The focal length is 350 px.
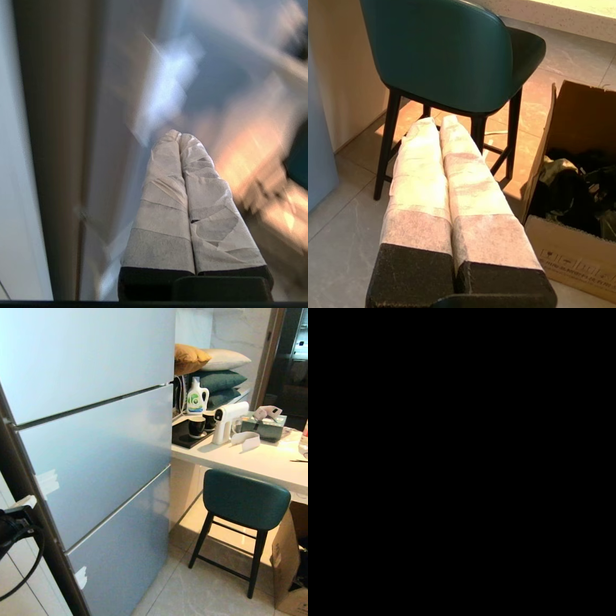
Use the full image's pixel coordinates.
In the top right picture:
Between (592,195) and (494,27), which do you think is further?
(592,195)

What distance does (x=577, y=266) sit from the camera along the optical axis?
1030 millimetres

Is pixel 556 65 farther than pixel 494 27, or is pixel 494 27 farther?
pixel 556 65

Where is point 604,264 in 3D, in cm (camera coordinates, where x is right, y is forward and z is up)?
(36.2, 96.6, -28.7)

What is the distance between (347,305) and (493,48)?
2.804ft

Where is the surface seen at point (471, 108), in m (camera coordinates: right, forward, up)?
(0.021, 0.863, 0.114)

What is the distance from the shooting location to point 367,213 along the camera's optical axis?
1.263 meters

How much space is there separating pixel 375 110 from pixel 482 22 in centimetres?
92.0

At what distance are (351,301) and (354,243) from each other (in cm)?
20.3

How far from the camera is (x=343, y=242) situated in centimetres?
117.3

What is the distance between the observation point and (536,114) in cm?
182.0

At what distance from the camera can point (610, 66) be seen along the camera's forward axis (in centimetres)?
224.6

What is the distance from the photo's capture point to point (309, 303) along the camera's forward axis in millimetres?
1022

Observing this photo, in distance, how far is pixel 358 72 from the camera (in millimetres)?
1272

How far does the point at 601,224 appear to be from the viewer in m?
1.131

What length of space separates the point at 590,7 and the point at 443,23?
0.271 metres

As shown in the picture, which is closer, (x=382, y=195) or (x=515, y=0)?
(x=515, y=0)
